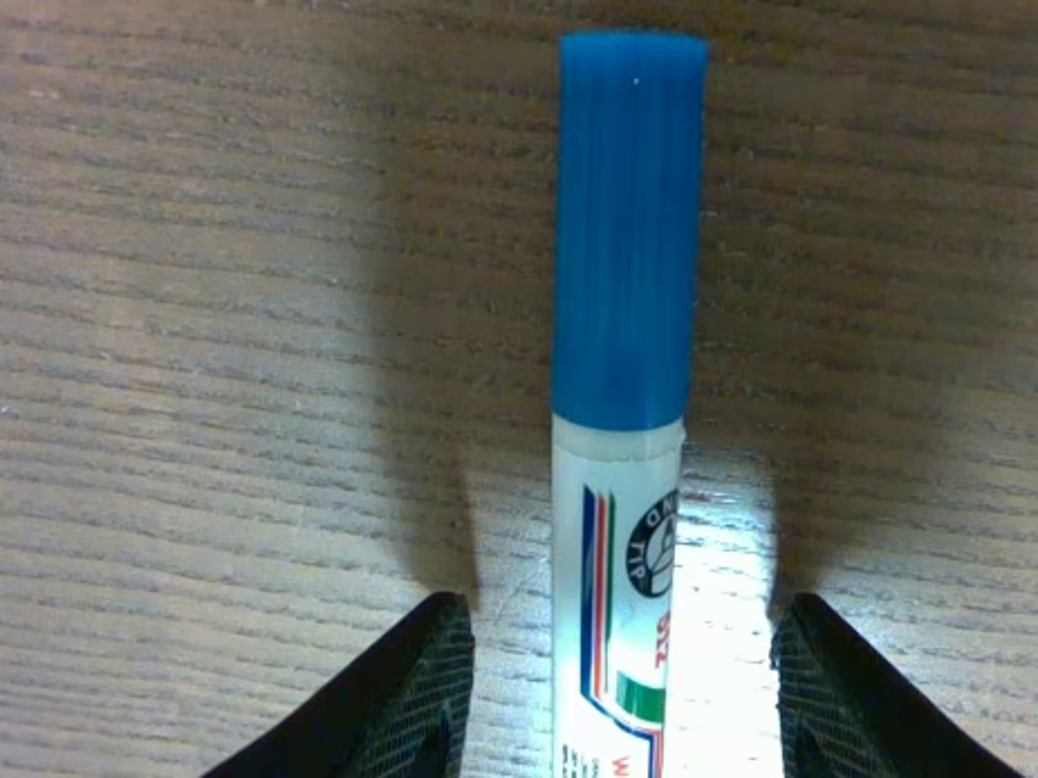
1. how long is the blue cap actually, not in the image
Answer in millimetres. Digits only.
38
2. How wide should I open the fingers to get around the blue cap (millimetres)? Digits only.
14
